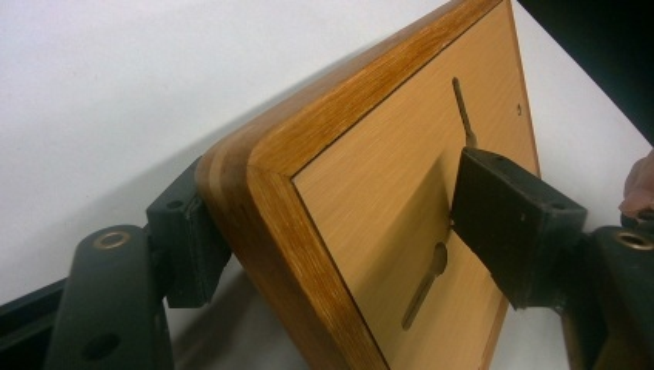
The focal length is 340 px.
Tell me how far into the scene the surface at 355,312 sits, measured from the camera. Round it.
about 3 in
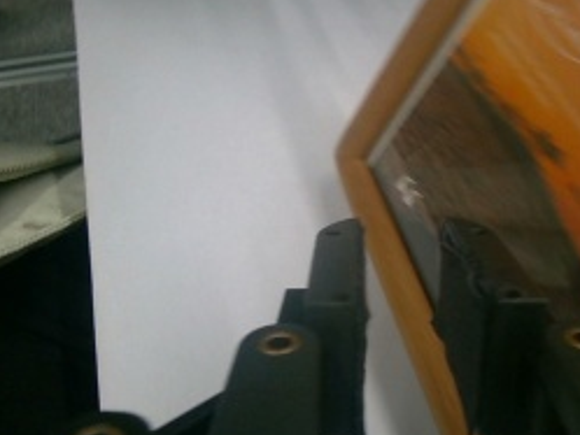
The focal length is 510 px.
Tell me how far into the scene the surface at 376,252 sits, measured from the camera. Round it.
about 6 in
